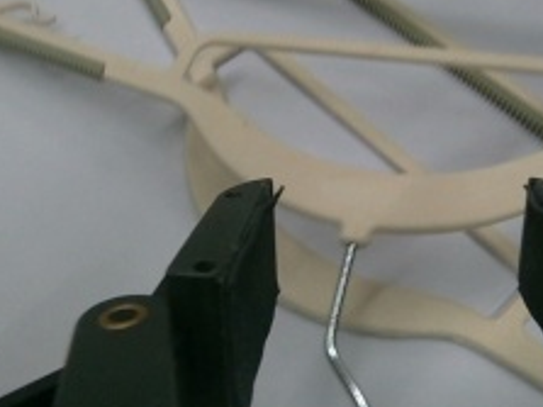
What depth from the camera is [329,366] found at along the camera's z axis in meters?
0.155

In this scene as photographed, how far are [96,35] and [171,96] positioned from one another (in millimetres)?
59

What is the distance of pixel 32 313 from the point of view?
0.560ft

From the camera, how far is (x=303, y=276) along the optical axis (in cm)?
16.7

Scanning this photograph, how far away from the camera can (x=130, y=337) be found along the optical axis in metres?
0.068

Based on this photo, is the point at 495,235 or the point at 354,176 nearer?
the point at 354,176

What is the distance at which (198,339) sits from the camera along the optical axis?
7.5 cm

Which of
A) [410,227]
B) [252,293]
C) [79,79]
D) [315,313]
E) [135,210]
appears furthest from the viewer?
[79,79]

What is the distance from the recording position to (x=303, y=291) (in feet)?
0.539

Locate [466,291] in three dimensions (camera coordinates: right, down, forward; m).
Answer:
(0.062, 0.028, 0.162)

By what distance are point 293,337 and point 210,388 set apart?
86 mm

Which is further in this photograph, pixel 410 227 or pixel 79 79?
pixel 79 79

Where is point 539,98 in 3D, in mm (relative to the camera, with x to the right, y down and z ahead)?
(104, -41, 192)

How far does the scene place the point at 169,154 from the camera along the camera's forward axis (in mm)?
196

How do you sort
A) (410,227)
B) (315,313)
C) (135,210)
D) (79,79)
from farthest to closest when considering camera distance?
(79,79)
(135,210)
(315,313)
(410,227)

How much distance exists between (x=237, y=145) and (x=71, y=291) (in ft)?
0.223

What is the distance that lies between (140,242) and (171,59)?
0.080 m

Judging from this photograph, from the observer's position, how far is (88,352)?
0.067 metres

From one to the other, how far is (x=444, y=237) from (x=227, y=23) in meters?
0.129

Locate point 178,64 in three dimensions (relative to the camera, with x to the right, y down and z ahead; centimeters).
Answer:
(-3.6, -5.5, 21.5)

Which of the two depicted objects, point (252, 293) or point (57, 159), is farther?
point (57, 159)

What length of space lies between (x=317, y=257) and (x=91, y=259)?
72 millimetres

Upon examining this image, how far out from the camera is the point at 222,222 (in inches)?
3.43
